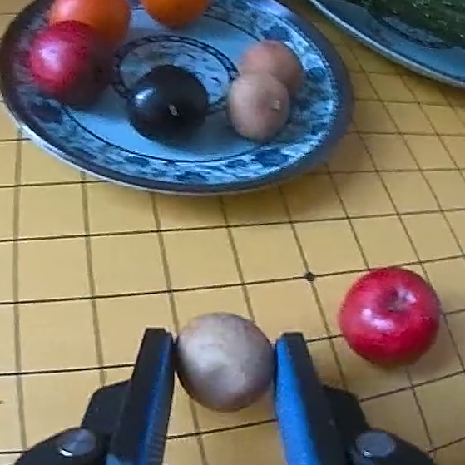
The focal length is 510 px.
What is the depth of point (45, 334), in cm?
13.9
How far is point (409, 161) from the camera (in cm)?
21.6
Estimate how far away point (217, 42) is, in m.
0.23
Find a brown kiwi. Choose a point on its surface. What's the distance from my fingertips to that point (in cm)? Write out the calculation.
Where the fingertips would meet: pixel (218, 346), depth ≈ 13.1 cm
Brown kiwi: pixel (225, 358), depth ≈ 11.1 cm
Ahead = object depth - fingertip depth = 11.1 - 13.1 = -2.0 cm
Right of the fingertips ≈ 0.1 cm
Down from the fingertips ≈ -0.2 cm
Distance = √(ahead² + right² + down²) = √((-2.0)² + 0.1² + (-0.2)²) = 2.0 cm
